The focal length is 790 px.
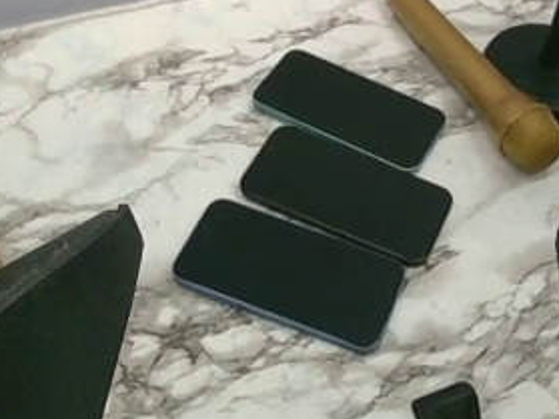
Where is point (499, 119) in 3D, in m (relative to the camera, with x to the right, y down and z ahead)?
(0.168, -0.068, 0.580)

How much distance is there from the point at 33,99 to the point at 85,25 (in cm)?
9.2

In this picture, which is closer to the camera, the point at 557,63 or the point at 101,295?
the point at 101,295

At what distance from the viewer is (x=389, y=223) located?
1.825 ft

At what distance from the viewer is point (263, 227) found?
0.555m

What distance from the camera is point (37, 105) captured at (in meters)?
0.639

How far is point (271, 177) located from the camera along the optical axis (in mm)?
580

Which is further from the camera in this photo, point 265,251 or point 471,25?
point 471,25

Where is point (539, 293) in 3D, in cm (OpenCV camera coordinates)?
(17.9, 5.8, 53.0)

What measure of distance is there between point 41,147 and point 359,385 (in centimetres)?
30.0

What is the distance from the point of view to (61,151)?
610 millimetres

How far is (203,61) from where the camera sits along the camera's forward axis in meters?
0.666

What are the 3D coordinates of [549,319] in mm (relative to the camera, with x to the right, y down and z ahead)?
(182, 74, 518)

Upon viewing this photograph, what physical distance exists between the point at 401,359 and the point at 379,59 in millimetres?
275

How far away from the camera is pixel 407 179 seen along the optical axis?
22.78 inches

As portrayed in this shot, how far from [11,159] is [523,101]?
386 mm

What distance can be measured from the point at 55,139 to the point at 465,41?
33.5 cm

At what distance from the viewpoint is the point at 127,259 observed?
15.2 centimetres

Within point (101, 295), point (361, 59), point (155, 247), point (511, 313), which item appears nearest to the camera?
point (101, 295)

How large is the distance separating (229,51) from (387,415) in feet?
1.112

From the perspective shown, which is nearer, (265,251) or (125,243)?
(125,243)

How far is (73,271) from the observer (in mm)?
126

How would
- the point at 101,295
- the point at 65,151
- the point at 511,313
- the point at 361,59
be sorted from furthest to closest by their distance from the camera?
the point at 361,59, the point at 65,151, the point at 511,313, the point at 101,295
